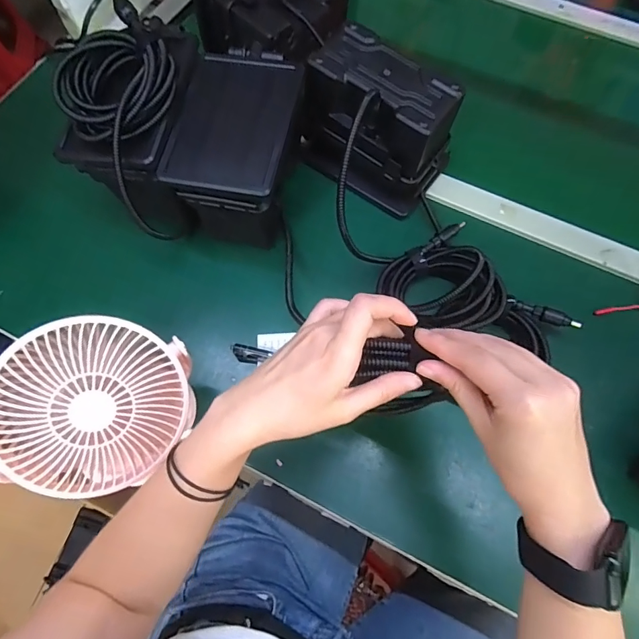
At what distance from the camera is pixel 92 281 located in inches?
22.48

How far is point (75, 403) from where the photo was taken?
348 millimetres

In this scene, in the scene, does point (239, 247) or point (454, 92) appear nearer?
point (454, 92)

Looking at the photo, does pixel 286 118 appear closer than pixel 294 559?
Yes

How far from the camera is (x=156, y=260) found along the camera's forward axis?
0.582 meters

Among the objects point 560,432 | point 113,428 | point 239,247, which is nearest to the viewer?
point 560,432

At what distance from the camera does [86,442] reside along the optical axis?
0.356m

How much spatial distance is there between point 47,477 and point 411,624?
46.1 cm

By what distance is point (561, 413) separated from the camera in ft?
0.826

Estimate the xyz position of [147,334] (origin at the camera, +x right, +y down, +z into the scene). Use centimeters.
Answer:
(-14.6, 1.3, 36.9)

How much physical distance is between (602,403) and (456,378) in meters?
0.296

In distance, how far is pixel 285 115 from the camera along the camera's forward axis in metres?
0.444

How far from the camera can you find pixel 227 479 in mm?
323

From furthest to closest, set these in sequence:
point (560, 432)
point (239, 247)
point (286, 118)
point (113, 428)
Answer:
point (239, 247), point (286, 118), point (113, 428), point (560, 432)

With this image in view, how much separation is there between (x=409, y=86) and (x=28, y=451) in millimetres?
498

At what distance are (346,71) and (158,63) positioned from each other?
191mm

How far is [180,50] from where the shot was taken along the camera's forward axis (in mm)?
454

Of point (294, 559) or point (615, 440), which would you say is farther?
point (294, 559)

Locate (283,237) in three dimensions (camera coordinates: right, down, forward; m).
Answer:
(-0.045, -0.102, 0.542)

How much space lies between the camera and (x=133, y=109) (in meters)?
0.409

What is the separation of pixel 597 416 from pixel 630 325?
0.115 m

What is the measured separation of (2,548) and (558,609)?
49.07 inches

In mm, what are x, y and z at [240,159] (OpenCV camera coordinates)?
(-79, -161, 438)
